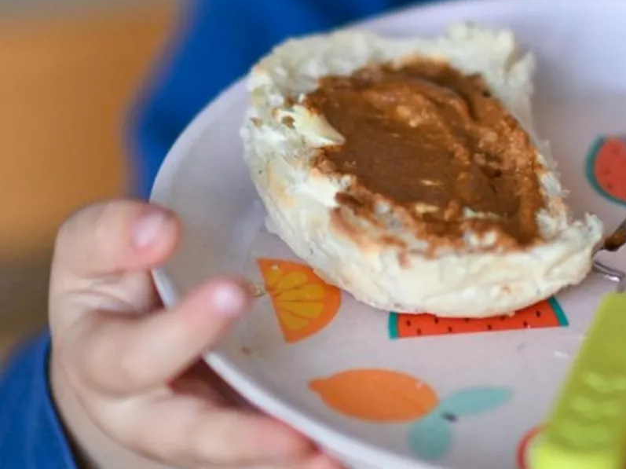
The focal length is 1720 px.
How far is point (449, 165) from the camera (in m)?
0.410
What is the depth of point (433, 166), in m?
0.410
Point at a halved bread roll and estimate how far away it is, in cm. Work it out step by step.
Position in the image: (413, 172)
Endpoints: (250, 72), (585, 275)
Apparent span = sqrt((585 - 250)^2 + (275 - 72)^2) = 392 px
Actual span ≈ 9.3 cm
Depth = focal length * actual span / apparent span = 1720 * 9.3 / 392 = 40.8 cm
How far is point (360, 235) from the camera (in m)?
0.386
